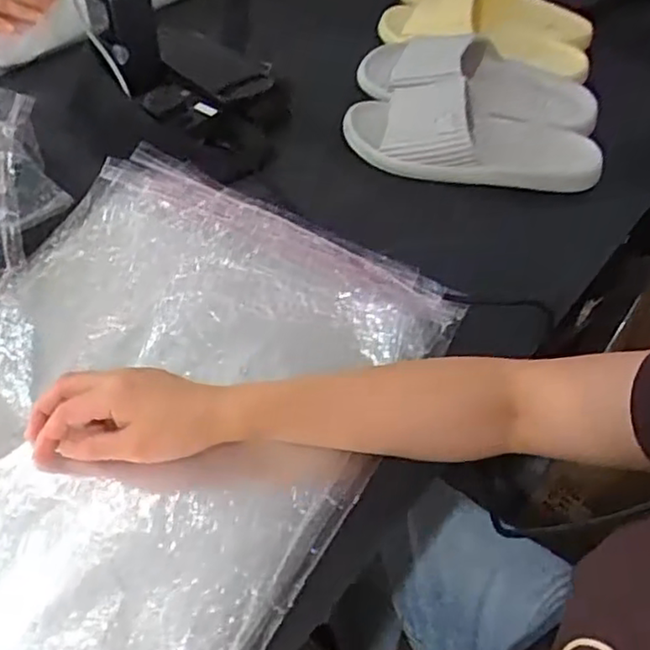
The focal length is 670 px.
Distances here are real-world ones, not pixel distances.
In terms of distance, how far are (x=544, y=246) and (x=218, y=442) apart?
0.386 m

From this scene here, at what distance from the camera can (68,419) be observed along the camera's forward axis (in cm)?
44.9

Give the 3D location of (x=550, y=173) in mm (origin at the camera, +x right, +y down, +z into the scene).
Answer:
(241, -162, 715)

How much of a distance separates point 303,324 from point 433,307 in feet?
0.351

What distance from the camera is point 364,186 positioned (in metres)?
0.696

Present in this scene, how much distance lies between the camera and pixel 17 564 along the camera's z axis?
1.354ft

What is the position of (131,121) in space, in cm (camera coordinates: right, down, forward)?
(-19.0, -20.0, 65.6)

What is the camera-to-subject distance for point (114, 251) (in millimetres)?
556

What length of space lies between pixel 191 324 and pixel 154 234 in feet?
0.304

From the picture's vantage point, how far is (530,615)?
2.076 ft

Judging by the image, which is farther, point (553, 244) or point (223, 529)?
point (553, 244)

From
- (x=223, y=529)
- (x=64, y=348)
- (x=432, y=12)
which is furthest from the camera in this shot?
(x=432, y=12)

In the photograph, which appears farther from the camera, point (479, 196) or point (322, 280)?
point (479, 196)

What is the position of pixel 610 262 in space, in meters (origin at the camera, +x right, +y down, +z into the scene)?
(0.276, -0.061, 0.646)

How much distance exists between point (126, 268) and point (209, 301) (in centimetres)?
7.8

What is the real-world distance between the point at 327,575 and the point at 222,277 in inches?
9.71

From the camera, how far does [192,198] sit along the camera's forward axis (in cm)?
58.0

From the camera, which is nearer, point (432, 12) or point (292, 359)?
point (292, 359)

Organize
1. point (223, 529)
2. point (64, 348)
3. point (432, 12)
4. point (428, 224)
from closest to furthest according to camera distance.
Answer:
1. point (223, 529)
2. point (64, 348)
3. point (428, 224)
4. point (432, 12)

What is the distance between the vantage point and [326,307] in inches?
21.29

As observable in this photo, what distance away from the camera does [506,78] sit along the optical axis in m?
0.800

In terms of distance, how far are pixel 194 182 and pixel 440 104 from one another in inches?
10.98

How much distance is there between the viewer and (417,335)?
0.541m
